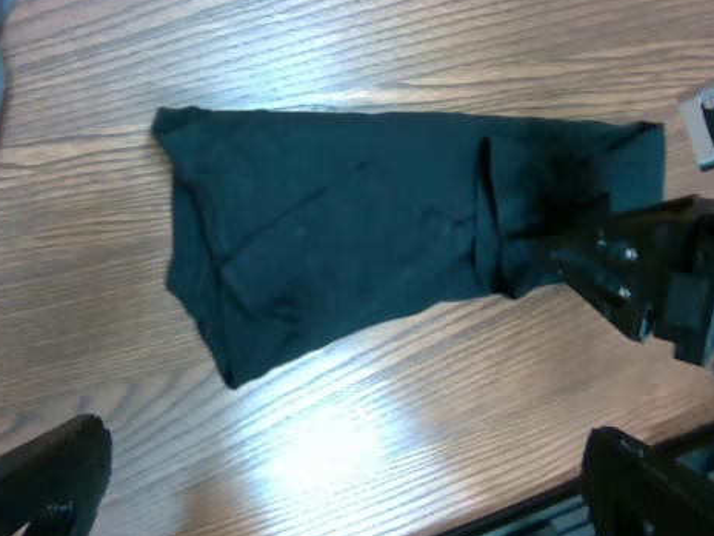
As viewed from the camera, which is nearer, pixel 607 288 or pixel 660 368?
pixel 607 288

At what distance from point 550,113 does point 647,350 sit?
242 mm

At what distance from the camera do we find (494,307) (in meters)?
0.410

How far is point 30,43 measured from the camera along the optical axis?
0.286 metres

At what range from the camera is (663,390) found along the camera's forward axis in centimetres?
48.2

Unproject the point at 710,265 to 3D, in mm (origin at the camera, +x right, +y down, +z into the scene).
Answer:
(165, -1, 234)

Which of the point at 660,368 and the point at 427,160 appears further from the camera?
the point at 660,368

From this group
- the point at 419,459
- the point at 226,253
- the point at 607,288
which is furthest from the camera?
the point at 419,459

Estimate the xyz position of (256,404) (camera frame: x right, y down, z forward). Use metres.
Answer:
(-0.073, 0.099, 0.362)

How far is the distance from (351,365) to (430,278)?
8.9 centimetres

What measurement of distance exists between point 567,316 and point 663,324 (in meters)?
0.184

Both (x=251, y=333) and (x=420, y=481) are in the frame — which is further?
(x=420, y=481)

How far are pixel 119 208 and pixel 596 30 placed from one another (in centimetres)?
38.3

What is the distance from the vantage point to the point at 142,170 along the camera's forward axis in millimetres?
315

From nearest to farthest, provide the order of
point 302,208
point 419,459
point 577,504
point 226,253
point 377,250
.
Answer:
point 226,253
point 302,208
point 377,250
point 419,459
point 577,504

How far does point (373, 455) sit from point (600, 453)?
0.330 m

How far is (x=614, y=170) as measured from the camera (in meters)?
0.401

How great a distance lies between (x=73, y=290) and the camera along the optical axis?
0.314 metres

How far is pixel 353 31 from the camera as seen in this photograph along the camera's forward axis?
341mm

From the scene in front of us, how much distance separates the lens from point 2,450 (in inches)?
12.43

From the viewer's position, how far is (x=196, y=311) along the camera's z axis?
1.103ft

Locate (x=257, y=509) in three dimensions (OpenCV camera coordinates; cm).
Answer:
(-7.5, 18.2, 37.5)

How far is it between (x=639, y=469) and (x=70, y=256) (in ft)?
1.067
